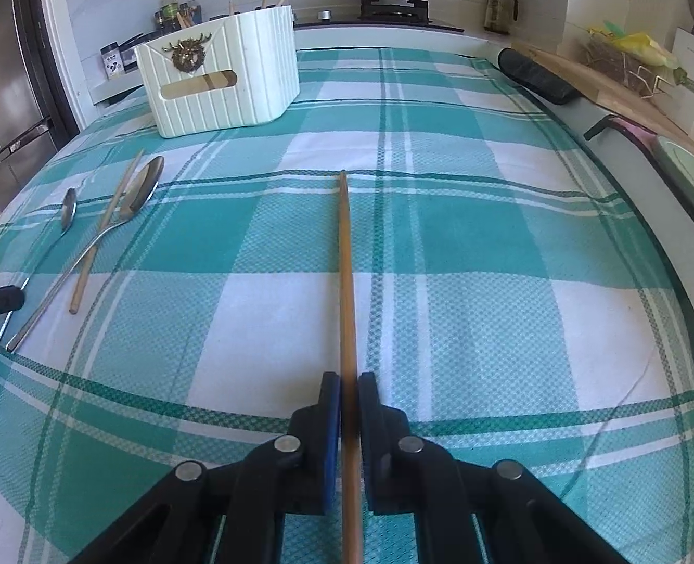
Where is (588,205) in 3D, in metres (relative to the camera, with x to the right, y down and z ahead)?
(0.191, -0.064, 0.196)

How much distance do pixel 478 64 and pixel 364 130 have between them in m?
0.422

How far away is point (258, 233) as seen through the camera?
0.186 meters

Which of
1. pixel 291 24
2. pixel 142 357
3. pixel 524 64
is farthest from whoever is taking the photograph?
pixel 524 64

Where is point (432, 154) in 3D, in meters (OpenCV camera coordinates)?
(0.069, -0.104, 0.238)

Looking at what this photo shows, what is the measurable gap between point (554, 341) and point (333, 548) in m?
0.133

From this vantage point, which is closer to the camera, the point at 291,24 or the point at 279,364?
the point at 279,364

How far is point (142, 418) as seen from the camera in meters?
0.114

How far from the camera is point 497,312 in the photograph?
143 millimetres

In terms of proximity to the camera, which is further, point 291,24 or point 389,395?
point 291,24

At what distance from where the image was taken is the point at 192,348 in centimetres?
13.7

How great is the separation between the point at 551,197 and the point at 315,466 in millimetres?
238

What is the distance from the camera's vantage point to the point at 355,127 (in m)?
0.274

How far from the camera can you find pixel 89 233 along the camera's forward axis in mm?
205

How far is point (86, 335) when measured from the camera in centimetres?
14.1

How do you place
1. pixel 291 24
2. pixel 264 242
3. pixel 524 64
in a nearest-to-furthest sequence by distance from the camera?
pixel 264 242
pixel 291 24
pixel 524 64

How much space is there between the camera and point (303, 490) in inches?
2.39

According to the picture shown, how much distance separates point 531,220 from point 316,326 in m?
0.156

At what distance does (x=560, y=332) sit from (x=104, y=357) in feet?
0.780

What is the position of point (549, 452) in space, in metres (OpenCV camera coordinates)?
(0.084, 0.069, 0.099)

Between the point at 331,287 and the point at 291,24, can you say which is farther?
the point at 291,24

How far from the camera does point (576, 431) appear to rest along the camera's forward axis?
0.102 metres

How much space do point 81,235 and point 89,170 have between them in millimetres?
166
